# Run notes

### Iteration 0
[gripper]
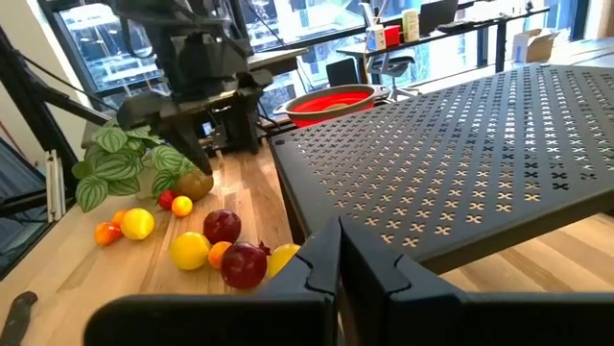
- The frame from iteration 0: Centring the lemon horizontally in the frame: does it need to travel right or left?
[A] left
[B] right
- [B] right

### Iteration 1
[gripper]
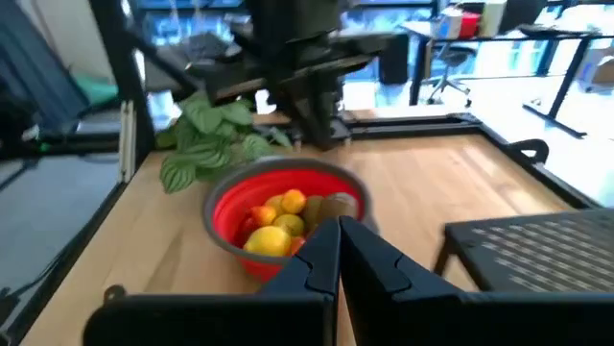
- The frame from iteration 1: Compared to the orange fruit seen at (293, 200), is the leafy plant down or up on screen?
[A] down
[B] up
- [B] up
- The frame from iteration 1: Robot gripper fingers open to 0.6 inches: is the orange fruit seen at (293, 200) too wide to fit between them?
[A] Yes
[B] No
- [A] Yes
